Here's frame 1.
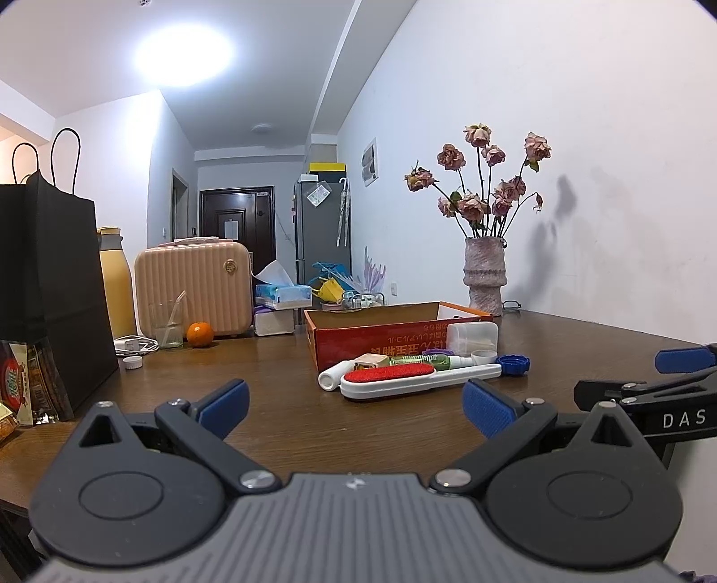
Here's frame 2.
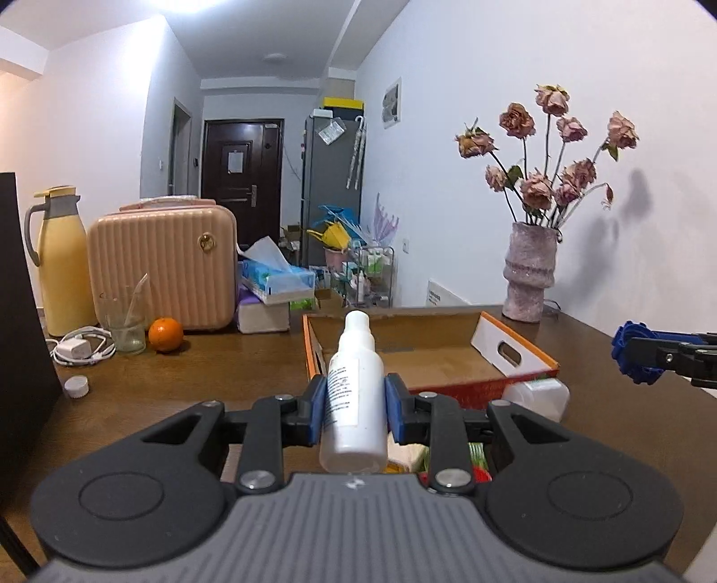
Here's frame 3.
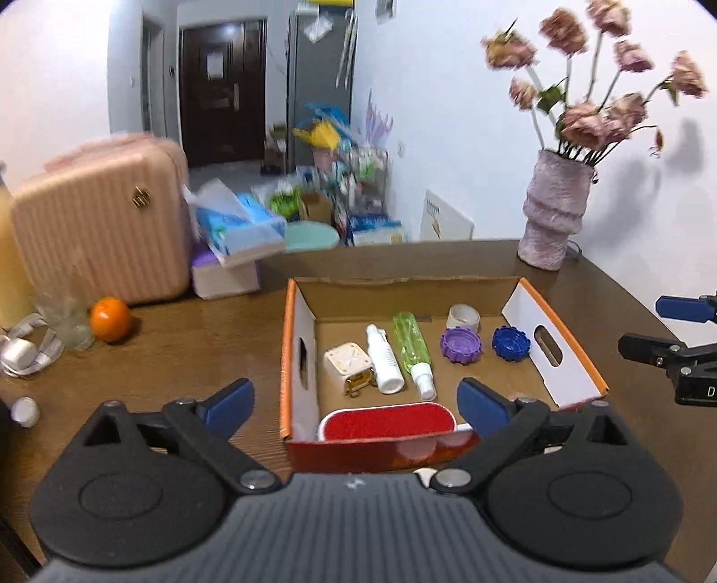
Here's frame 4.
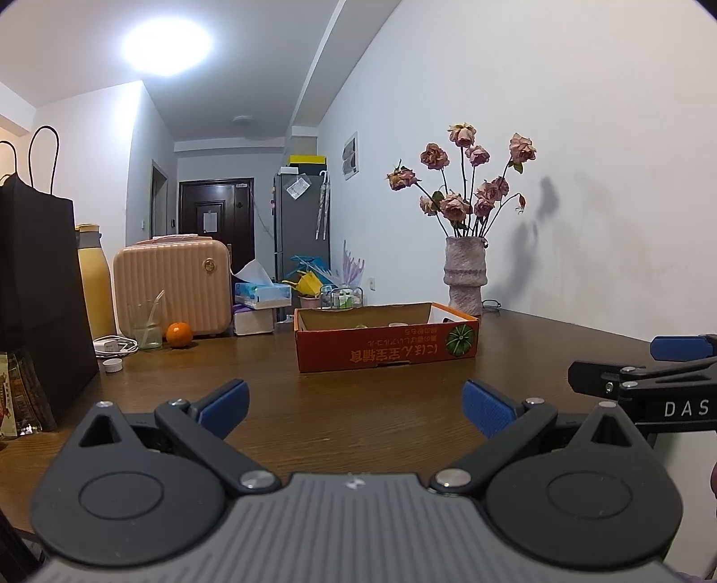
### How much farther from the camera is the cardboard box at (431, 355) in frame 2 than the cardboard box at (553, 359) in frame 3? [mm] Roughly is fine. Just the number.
197

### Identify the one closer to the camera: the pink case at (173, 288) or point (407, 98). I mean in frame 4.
pink case at (173, 288)

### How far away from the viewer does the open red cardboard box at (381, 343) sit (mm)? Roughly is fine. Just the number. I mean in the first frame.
545

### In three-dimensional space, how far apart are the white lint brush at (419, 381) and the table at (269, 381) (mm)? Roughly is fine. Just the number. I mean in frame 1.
225

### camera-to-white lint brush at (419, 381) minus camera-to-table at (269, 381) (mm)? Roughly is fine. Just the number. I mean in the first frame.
-68

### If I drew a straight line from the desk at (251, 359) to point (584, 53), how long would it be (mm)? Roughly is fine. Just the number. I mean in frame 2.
1173

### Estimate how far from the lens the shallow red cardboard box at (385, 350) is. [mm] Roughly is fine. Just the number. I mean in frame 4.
555

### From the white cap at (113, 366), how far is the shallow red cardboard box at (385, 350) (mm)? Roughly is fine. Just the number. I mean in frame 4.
507

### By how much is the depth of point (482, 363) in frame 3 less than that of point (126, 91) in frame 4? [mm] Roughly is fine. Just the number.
1739

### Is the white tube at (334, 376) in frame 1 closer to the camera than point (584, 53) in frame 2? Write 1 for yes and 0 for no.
1

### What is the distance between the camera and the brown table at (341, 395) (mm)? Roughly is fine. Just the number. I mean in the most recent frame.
453

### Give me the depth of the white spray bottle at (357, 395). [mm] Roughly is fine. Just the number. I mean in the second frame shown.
130

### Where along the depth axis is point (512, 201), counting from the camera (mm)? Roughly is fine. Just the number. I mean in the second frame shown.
1115

